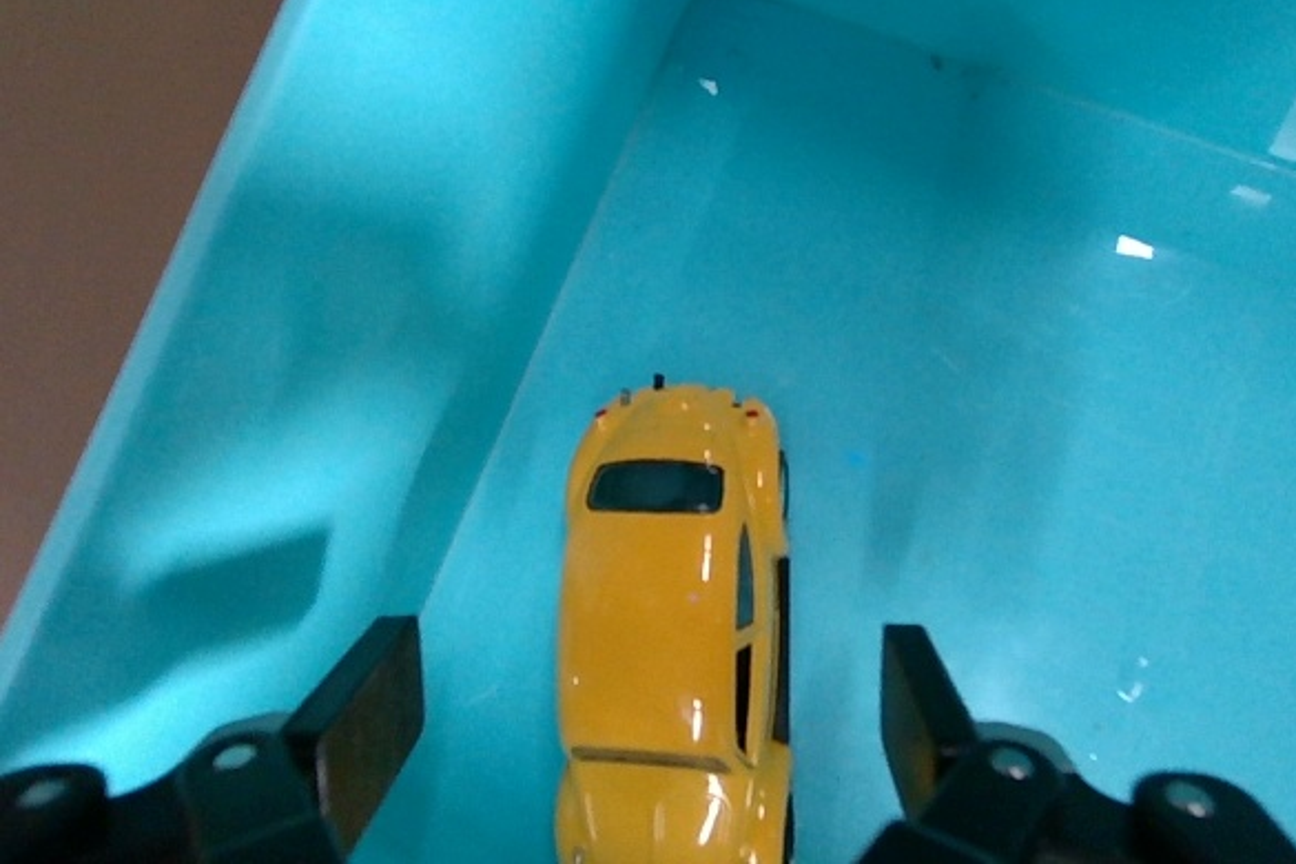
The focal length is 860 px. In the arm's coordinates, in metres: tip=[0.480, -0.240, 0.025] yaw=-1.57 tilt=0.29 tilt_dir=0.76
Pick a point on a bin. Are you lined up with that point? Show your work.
Bin: at (266, 244)
Spot straight below the gripper: (657, 647)
Offset right in the picture ≈ -0.039 m
Offset up in the picture ≈ 0.068 m
Picture right, in the arm's axes = (cos(yaw), sin(yaw)) = (cos(-1.57), sin(-1.57)) = (0.001, -1.000)
Picture up, in the arm's axes = (-sin(yaw), cos(yaw)) = (1.000, 0.001)
Move = offset right * picture right + offset up * picture up = -0.039 * (0.001, -1.000) + 0.068 * (1.000, 0.001) = (0.068, 0.039) m
Goal = tip + move = (0.480, -0.240) + (0.068, 0.039) = (0.548, -0.201) m
Distance to move = sqrt(0.068^2 + 0.039^2) = 0.078 m
Lined up (within 0.02 m)? 0.078 >= 0.02, so no
